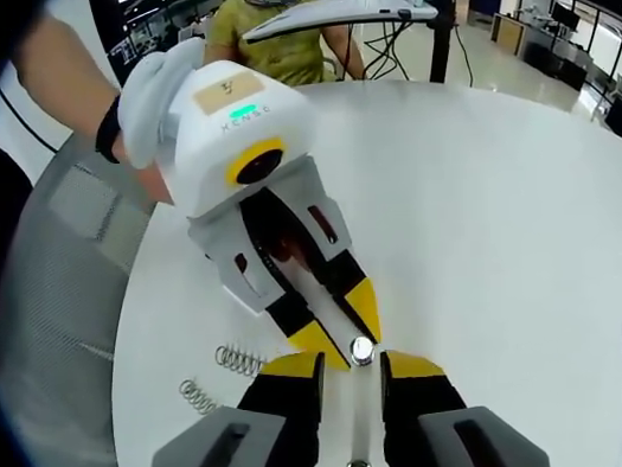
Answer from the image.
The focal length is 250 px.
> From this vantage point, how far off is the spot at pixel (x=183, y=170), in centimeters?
7.6 cm
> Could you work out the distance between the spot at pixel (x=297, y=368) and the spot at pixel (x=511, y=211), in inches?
9.6 in
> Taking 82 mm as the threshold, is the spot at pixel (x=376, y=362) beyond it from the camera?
yes
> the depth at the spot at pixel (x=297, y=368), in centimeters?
9.2 cm
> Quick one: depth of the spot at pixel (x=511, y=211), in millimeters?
194 mm
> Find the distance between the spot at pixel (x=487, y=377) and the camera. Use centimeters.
12.7 cm
